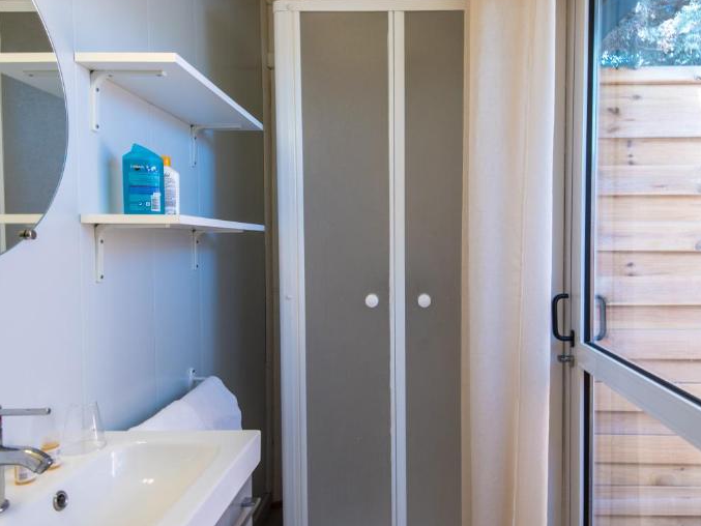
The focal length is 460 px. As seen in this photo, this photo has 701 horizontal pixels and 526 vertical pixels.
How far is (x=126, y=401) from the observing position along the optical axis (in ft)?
4.42

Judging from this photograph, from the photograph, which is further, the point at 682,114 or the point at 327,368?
the point at 327,368

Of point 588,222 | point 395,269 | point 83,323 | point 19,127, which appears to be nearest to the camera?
point 19,127

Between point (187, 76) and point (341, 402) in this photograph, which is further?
point (341, 402)

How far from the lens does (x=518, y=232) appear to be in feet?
4.72

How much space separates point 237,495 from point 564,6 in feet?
5.83

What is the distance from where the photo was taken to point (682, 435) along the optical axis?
98cm

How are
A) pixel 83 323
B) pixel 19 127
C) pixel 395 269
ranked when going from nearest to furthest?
1. pixel 19 127
2. pixel 83 323
3. pixel 395 269

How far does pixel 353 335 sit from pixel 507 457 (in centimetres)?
67

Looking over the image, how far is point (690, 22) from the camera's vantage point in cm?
95

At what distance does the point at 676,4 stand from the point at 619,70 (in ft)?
0.84

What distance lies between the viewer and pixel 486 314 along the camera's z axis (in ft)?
4.89

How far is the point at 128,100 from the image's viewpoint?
1315 millimetres

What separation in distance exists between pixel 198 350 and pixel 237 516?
767 millimetres

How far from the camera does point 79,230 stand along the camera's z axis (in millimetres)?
1144

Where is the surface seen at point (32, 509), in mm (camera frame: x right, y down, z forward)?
(-536, 417, 873)

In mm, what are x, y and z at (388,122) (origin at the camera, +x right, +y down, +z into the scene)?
(148, -524, 1661)

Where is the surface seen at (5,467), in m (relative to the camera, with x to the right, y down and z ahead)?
(-0.58, 0.34, 0.87)

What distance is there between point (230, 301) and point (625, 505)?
1.63m

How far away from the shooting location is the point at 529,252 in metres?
1.38

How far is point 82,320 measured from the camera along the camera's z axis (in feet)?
3.82

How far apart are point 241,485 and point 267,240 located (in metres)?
1.62

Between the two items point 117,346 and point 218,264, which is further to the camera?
point 218,264
